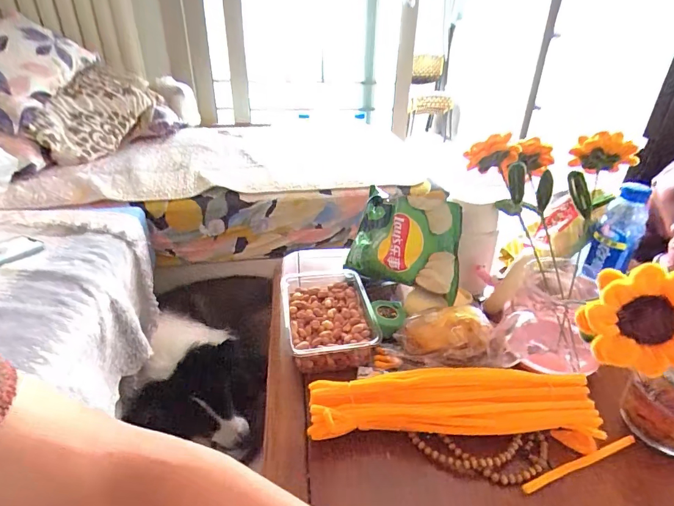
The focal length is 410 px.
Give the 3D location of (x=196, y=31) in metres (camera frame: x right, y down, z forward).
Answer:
(-0.487, -0.766, 1.408)

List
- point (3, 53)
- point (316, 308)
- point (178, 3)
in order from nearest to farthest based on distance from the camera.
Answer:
point (316, 308) → point (3, 53) → point (178, 3)

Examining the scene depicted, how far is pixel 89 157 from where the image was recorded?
46.54 inches

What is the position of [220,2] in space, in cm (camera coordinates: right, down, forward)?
(-35.8, -77.1, 125.2)

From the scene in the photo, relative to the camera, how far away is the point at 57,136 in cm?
113.4

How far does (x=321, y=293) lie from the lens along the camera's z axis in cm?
60.5

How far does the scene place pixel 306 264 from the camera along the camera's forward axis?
828mm

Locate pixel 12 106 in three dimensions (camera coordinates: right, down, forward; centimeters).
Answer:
(-84.0, -38.0, 105.3)

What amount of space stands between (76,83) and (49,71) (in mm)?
127

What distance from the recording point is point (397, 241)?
569 mm

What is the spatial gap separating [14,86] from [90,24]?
0.488 meters

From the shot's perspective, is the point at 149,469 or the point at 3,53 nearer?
the point at 149,469

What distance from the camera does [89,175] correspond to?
109.6 centimetres

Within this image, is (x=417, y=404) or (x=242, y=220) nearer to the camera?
(x=417, y=404)

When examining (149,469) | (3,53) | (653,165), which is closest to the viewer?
(149,469)

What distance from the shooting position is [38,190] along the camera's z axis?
3.352 ft

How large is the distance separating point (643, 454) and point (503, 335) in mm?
175

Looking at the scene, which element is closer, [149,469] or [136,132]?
[149,469]

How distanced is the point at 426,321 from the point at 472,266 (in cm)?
16.7

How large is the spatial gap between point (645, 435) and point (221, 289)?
3.280 feet

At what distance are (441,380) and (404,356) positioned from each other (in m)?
0.082

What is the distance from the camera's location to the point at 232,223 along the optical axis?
1109 millimetres

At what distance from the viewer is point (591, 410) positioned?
423 millimetres
